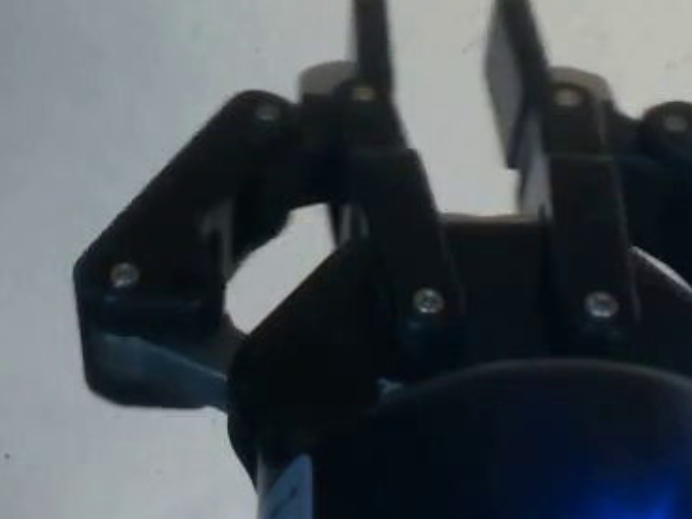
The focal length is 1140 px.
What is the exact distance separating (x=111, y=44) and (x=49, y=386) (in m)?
0.236

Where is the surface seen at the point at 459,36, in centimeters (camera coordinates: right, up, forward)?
(4.7, 9.3, 47.9)

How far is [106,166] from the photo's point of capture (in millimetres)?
526

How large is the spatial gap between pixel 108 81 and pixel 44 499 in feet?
1.071

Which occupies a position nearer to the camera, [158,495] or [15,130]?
[15,130]

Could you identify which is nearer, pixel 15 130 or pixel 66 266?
pixel 15 130

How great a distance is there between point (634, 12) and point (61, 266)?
29.8 centimetres

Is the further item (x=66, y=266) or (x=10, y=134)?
(x=66, y=266)

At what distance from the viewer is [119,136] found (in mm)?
514

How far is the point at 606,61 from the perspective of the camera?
488 millimetres

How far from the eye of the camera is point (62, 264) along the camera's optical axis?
0.570 metres

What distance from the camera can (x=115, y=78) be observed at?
49.2 centimetres

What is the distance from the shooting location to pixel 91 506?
2.347 ft

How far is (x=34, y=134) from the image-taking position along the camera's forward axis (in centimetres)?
51.3

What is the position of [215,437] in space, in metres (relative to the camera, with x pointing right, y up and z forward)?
(-0.076, -0.103, 0.664)

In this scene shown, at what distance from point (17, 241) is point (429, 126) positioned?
0.697 ft

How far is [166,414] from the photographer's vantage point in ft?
2.136

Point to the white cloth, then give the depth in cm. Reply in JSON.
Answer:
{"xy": [42, 25], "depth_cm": 47.3}
